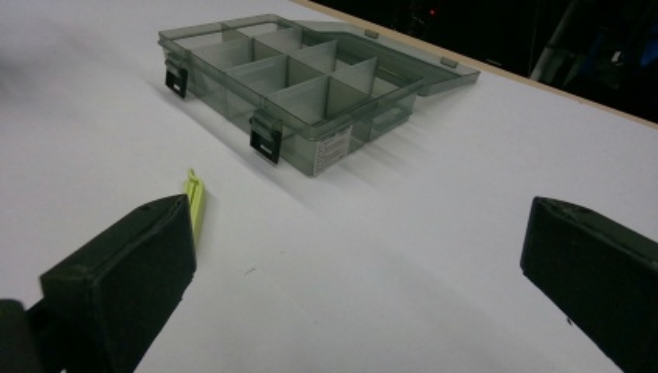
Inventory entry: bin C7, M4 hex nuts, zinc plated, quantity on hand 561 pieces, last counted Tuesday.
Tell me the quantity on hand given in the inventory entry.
The quantity on hand is 561 pieces.
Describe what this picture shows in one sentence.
A see-through grey compartment box with its lid raised sits on a white surface near a slim yellow-green object, with two dark gripper fingers at the left and right edges.
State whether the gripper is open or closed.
The gripper is open.
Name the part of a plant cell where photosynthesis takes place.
Photosynthesis takes place in the chloroplasts.
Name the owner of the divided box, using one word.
Unknown
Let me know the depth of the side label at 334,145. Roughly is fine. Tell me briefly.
22 cm from the camera.
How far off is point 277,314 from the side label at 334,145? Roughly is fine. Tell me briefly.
Estimated: 11 cm.
